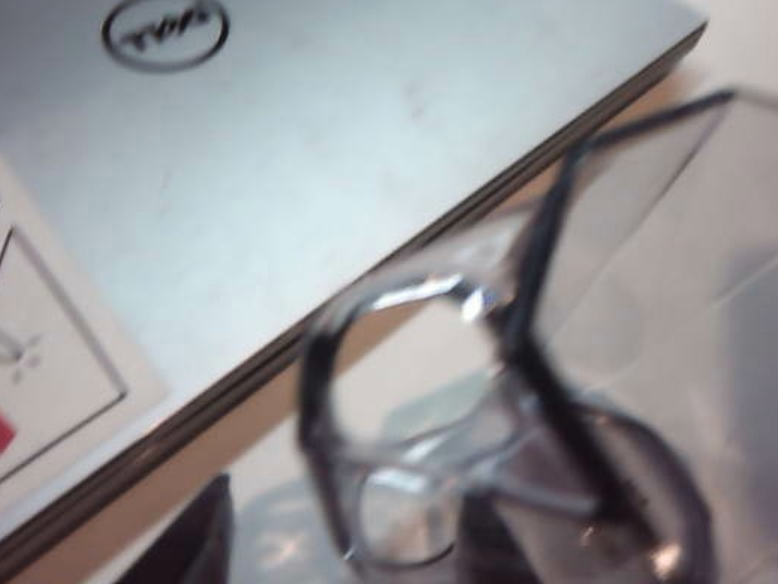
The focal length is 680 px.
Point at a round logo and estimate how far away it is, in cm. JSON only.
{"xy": [165, 29], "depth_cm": 22.6}
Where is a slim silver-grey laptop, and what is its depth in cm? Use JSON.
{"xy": [247, 78], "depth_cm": 21.7}
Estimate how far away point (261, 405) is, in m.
0.18
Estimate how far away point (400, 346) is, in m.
0.19
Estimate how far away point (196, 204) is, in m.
0.19
